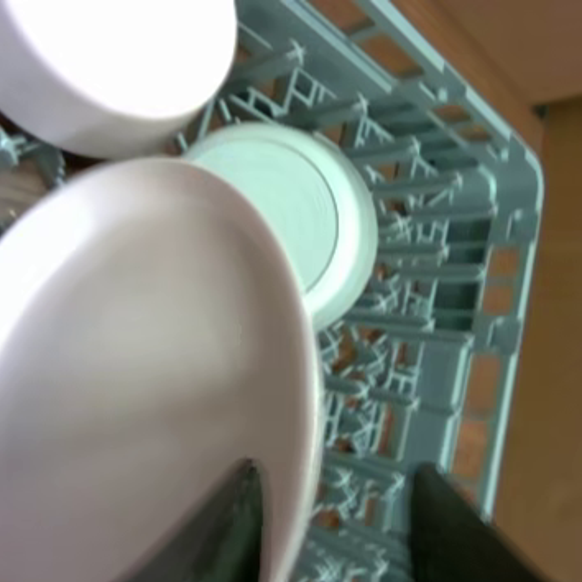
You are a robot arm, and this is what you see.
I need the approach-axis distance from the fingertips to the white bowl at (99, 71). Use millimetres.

144 mm ahead.

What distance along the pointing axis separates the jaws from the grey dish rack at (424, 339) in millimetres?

Looks like 315 mm.

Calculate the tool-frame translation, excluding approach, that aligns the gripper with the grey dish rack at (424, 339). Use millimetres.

Move the gripper 73 mm right and 147 mm down.

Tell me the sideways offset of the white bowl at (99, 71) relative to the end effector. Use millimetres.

Approximately 89 mm left.

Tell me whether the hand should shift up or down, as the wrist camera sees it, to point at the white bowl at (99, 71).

Up, in the camera frame.

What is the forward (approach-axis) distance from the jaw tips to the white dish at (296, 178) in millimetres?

Close to 169 mm.

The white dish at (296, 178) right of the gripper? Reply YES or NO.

NO

